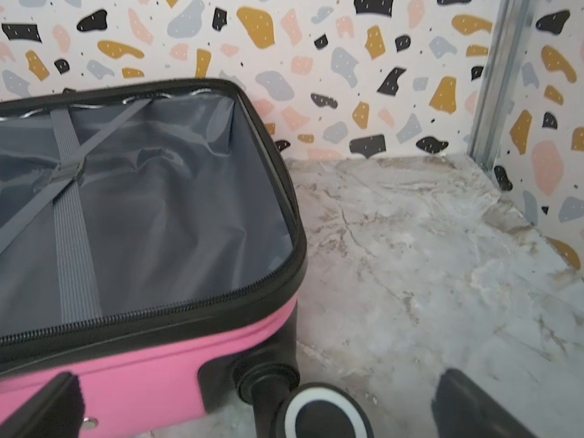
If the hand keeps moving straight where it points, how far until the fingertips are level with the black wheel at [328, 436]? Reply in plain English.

Along where the gripper points, the separation between its tips and the black wheel at [328, 436] is 2.2 in.

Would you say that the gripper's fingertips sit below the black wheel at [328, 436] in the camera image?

No.

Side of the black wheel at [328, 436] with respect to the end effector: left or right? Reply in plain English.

Relative to the end effector, the black wheel at [328, 436] falls on the right.

